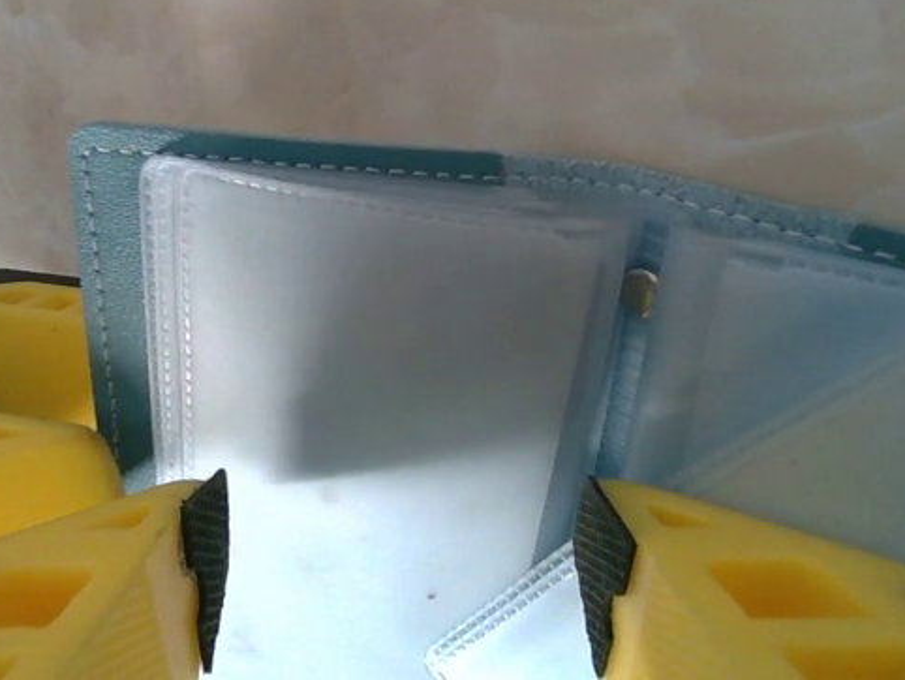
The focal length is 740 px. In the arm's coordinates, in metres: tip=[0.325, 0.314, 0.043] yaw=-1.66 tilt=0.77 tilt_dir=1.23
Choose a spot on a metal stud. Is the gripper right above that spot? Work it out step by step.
Metal stud: at (643, 288)
Going straight down, the gripper lands at: (473, 467)
Gap right in the picture ≈ 0.019 m
Gap up in the picture ≈ 0.029 m
Picture right, in the arm's axes = (cos(yaw), sin(yaw)) = (cos(-1.66), sin(-1.66)) = (-0.089, -0.996)
Picture up, in the arm's axes = (-sin(yaw), cos(yaw)) = (0.996, -0.089)
Move = gap right × picture right + gap up × picture up = 0.019 × (-0.089, -0.996) + 0.029 × (0.996, -0.089) = (0.027, -0.022) m
New position = tip + move = (0.325, 0.314) + (0.027, -0.022) = (0.352, 0.292) m
Distance to move = √(0.027² + (-0.022)²) = 0.035 m
Lined up (within 0.02 m)? 0.035 ≥ 0.02, so no
